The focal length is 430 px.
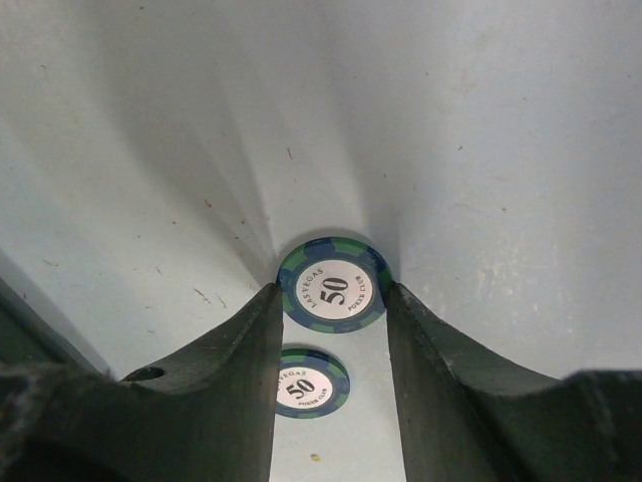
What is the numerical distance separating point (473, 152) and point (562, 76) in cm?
2.8

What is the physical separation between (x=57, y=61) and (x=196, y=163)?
0.042 m

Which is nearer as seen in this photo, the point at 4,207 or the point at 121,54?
the point at 121,54

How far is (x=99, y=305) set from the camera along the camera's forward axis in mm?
158

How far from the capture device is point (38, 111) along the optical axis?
0.395 ft

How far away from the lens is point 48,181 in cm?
13.2

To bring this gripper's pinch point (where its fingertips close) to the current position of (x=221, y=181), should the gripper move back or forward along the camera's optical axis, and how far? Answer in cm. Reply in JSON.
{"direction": "back", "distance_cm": 2.0}

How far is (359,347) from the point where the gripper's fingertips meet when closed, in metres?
0.030

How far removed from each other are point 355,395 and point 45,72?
15.4 centimetres

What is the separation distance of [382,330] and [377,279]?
0.026 meters

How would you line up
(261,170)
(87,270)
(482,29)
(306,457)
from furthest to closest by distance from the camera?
1. (306,457)
2. (87,270)
3. (261,170)
4. (482,29)

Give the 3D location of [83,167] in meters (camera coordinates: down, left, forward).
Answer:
(-0.022, 0.070, 0.129)

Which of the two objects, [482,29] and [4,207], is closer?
[482,29]

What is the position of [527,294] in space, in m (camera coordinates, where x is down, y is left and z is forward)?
(0.019, -0.072, 0.148)

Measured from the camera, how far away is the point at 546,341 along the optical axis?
160mm

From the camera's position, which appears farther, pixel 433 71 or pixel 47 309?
pixel 47 309

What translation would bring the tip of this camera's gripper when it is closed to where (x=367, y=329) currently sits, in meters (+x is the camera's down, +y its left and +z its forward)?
(0.015, -0.013, 0.011)

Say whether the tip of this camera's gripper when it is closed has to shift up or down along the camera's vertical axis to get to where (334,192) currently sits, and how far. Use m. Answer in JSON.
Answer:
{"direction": "up", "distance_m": 0.032}

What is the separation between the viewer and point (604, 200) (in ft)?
0.419

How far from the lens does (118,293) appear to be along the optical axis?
0.155 metres

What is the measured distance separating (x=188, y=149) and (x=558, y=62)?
0.102 m

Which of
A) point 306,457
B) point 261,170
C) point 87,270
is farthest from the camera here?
point 306,457

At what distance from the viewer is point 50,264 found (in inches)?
5.88

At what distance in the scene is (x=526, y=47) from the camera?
0.347 feet

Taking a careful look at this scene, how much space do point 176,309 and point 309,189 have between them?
0.229 ft

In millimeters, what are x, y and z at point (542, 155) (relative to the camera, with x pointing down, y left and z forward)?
(-25, -63, 121)

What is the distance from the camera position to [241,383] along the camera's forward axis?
8.1cm
